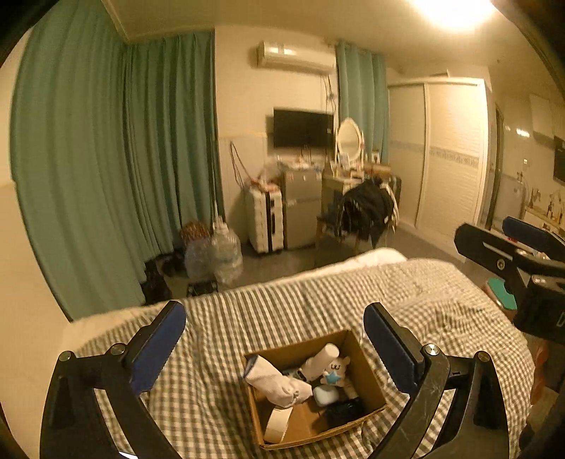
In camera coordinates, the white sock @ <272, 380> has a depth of 0.31 m.
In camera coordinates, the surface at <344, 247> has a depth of 2.17 m.
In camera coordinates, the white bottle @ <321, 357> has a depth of 0.36 m.
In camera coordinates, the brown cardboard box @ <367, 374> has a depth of 0.32 m.
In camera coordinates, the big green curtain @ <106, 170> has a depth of 1.16 m.
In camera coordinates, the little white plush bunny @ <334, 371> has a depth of 0.37 m.
